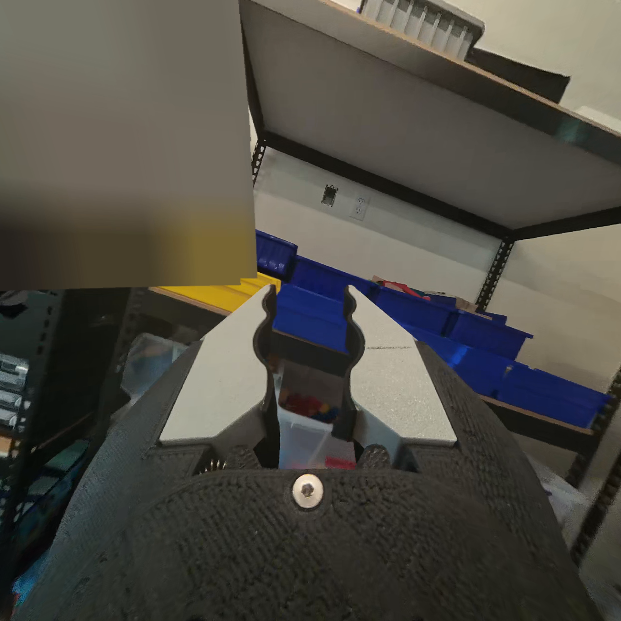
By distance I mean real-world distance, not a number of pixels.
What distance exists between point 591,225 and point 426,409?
1.25 metres

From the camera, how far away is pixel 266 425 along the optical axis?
0.07 m

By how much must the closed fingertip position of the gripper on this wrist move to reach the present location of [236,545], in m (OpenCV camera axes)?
(-0.012, 0.053, -0.109)

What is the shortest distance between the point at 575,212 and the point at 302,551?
131.0cm

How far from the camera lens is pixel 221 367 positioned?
8.3 cm

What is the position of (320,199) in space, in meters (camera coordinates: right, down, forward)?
(0.045, -0.508, 1.191)

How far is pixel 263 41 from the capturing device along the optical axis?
621 millimetres

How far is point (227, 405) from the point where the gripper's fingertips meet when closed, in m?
0.09

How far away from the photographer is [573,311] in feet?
4.22

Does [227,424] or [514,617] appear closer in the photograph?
[514,617]

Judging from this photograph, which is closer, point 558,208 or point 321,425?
point 321,425

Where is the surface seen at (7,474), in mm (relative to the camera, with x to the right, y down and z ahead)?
(-680, 367, 584)

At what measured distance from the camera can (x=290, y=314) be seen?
578 mm

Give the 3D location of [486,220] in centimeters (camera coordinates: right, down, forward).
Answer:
(79.8, -40.7, 118.1)

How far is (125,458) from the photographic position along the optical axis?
0.06 m

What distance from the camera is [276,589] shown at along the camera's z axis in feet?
0.13

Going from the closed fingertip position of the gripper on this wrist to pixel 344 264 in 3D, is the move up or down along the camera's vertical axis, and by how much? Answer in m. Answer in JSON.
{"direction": "up", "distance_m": 0.204}

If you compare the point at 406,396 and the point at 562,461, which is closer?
the point at 406,396

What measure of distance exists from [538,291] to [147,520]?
1675 mm

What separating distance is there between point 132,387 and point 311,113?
960mm

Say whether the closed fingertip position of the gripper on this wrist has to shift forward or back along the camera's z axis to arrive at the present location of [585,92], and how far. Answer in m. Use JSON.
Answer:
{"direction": "forward", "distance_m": 1.013}

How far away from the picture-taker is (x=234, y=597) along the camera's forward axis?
0.127ft

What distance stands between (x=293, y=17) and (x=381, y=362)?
746mm

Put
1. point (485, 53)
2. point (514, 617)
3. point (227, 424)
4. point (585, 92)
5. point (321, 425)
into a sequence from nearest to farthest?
point (514, 617), point (227, 424), point (321, 425), point (485, 53), point (585, 92)

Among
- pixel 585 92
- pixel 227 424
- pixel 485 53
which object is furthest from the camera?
pixel 585 92

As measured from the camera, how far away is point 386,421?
0.07 metres

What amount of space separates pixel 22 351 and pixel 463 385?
0.86m
